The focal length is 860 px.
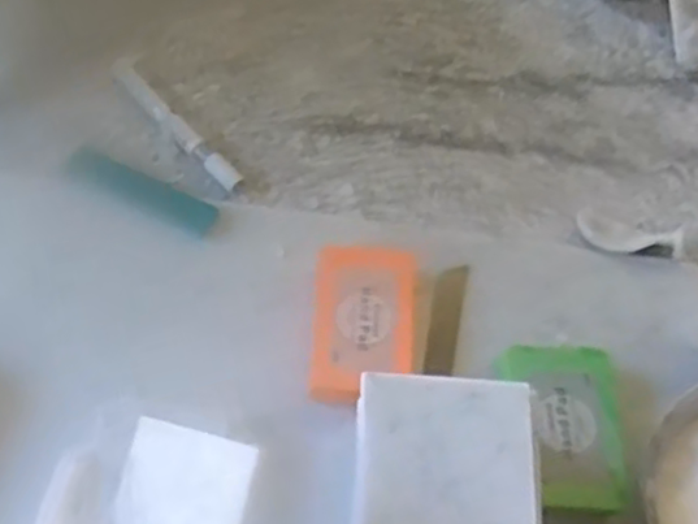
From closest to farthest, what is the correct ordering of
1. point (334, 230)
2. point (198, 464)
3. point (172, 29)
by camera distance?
point (198, 464) < point (334, 230) < point (172, 29)

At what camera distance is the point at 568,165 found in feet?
2.081

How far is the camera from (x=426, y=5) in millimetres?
686

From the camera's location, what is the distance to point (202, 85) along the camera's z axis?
2.106 ft

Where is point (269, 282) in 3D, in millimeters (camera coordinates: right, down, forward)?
(-52, 13, 548)

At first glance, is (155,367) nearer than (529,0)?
Yes

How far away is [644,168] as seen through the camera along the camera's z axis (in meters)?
0.642

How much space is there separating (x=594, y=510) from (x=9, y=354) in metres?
0.353

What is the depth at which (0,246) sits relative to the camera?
21.76 inches

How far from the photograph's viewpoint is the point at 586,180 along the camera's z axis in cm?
63.1

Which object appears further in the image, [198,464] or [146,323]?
[146,323]

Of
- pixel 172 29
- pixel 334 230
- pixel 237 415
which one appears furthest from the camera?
pixel 172 29

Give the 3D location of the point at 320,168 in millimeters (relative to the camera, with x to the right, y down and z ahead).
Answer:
(-23, -67, 622)

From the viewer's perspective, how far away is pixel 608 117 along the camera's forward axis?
2.160 ft

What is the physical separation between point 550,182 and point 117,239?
297 mm

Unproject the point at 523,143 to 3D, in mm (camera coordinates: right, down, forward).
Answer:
(118, -83, 642)

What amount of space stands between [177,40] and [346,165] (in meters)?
0.168

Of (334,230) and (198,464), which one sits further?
(334,230)

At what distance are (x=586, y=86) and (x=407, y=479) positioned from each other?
0.372m

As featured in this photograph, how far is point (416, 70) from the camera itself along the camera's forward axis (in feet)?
2.161

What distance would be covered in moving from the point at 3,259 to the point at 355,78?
0.291m

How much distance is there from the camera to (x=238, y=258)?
552 millimetres

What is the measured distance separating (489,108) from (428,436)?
31.1 cm
